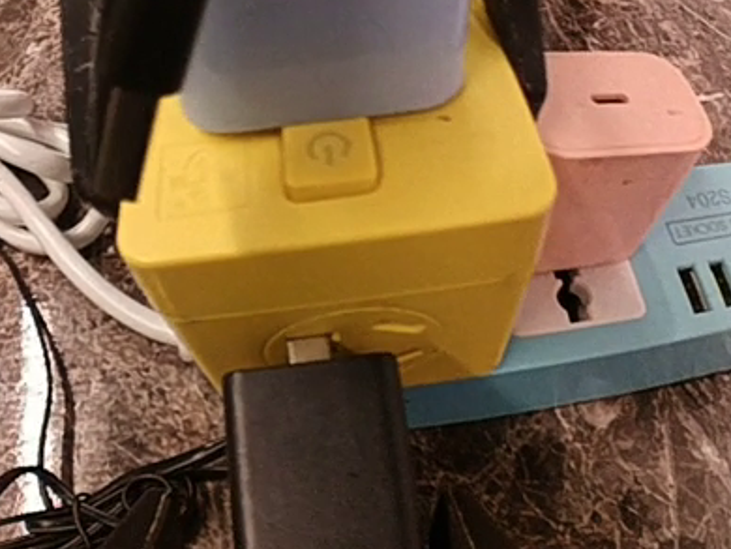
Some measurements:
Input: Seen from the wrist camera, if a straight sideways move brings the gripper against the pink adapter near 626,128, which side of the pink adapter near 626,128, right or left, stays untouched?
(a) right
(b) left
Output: (a) right
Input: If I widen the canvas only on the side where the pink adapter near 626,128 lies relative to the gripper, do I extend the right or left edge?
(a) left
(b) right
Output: (b) right
